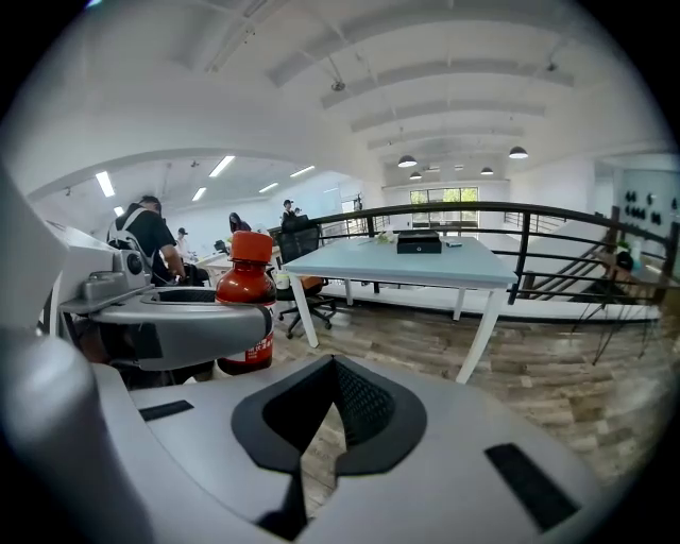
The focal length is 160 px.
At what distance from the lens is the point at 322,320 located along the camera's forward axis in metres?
1.622

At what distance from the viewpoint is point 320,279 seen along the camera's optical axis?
1.346m

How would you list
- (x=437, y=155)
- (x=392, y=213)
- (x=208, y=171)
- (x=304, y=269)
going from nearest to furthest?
(x=304, y=269) → (x=392, y=213) → (x=208, y=171) → (x=437, y=155)

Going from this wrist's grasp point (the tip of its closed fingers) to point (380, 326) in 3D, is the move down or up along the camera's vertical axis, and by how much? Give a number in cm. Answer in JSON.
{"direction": "down", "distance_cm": 41.7}

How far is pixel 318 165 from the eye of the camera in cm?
349.2

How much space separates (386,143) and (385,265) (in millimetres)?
6152

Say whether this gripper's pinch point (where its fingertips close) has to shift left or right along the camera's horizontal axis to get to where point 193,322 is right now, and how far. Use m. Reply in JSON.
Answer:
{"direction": "left", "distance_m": 0.065}

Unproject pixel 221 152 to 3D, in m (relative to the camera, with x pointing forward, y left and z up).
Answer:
(2.103, 2.097, 2.240)

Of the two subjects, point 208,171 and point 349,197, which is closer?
point 208,171

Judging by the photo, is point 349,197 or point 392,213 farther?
point 349,197

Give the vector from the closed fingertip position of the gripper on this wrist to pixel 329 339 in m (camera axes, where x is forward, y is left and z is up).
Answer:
(1.254, 0.056, -0.513)

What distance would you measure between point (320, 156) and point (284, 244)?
10.180 feet

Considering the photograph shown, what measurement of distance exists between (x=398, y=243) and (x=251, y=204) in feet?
21.265

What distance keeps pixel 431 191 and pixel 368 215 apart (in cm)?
635.7

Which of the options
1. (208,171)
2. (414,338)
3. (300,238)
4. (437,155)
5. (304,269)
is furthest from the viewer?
(437,155)

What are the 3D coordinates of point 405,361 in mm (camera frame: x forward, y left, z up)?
(1024, -493, -623)

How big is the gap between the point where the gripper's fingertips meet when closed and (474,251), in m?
0.967

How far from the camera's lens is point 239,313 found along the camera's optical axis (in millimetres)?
82

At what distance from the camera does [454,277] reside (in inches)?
21.17

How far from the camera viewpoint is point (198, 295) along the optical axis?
0.120 m

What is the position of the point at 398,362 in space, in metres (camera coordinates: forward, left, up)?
(1.028, -0.446, -0.628)

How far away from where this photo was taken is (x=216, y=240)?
5.117 meters

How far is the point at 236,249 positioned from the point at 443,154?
24.642 feet

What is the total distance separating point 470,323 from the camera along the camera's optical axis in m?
1.163

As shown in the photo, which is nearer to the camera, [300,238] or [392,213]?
[392,213]

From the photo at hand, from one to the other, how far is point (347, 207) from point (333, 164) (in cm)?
195.4

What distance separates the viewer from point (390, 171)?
234.46 inches
